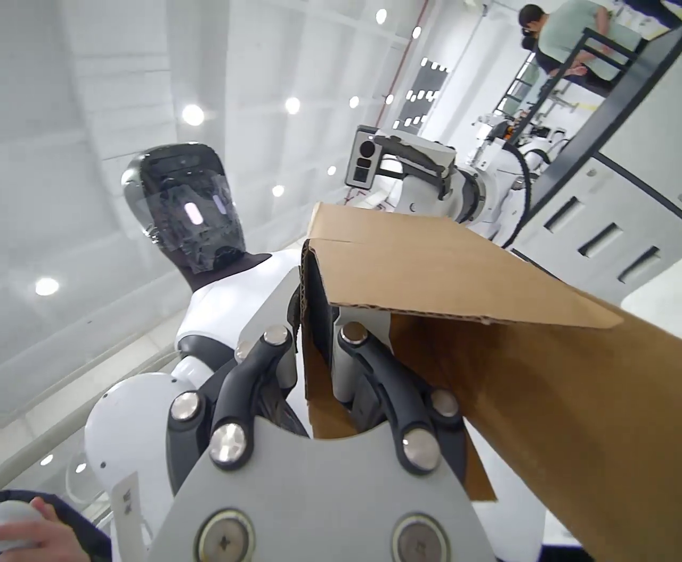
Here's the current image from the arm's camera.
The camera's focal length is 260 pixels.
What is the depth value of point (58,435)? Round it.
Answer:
11 feet
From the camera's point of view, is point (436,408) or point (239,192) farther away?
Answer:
point (239,192)
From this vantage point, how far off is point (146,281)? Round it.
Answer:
14 feet
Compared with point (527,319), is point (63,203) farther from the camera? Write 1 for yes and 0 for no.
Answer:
1
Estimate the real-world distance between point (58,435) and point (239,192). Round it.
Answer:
15 feet
